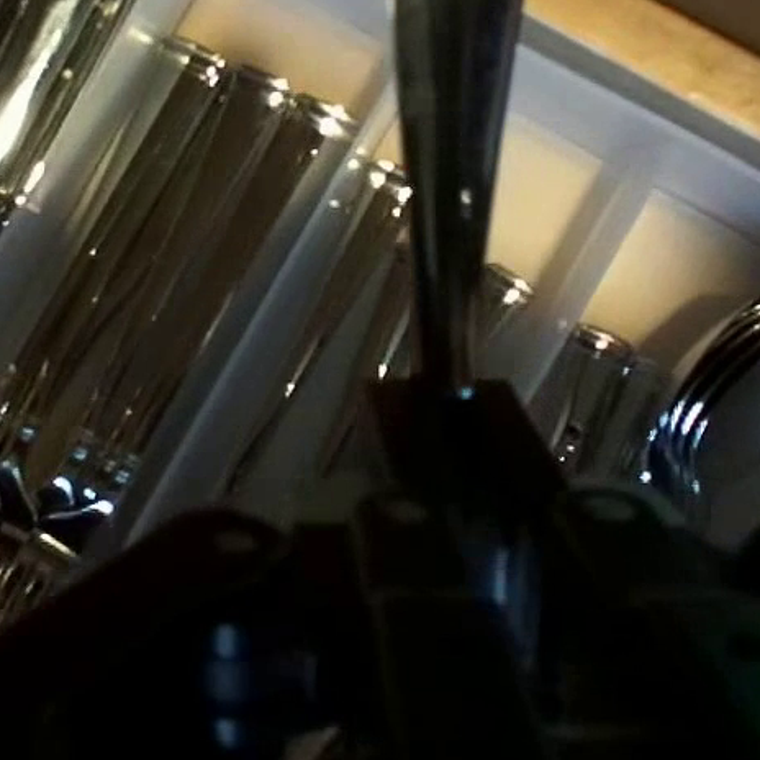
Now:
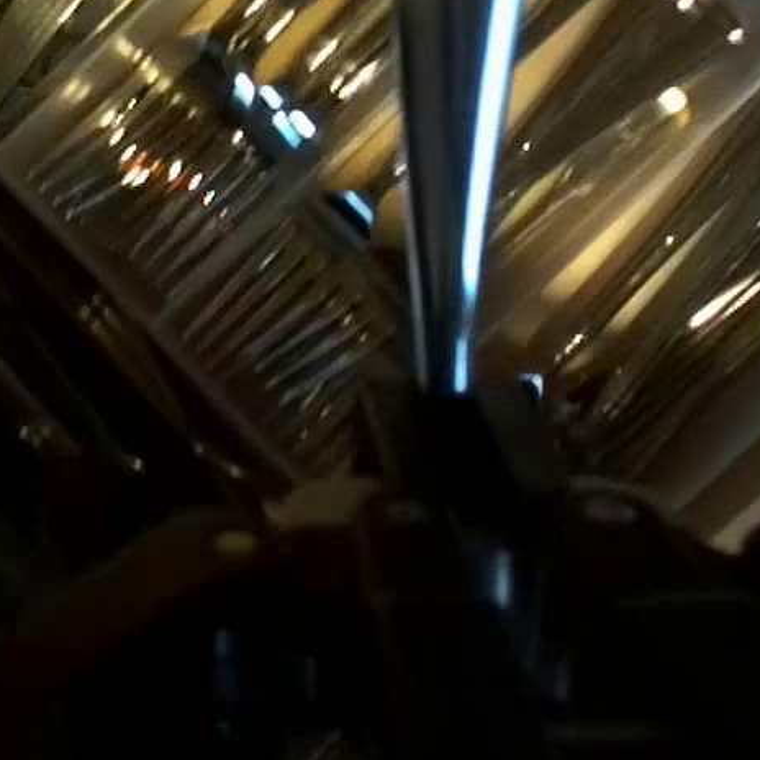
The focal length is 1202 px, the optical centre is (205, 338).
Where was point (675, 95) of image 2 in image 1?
hidden
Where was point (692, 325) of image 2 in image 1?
hidden
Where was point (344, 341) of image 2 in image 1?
hidden
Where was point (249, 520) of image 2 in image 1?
on the gripper
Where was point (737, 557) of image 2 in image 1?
on the gripper
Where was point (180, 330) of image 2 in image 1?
out of view
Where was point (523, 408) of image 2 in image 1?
on the gripper
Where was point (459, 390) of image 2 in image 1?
on the gripper
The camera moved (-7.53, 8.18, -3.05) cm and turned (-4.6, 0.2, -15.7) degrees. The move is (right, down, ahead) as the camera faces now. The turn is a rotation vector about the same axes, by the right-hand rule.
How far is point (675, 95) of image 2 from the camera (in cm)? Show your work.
In image 1: hidden, so can't triangulate
Estimated depth ~ 37.6 cm
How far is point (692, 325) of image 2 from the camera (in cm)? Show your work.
In image 1: hidden, so can't triangulate
Estimated depth ~ 37.3 cm
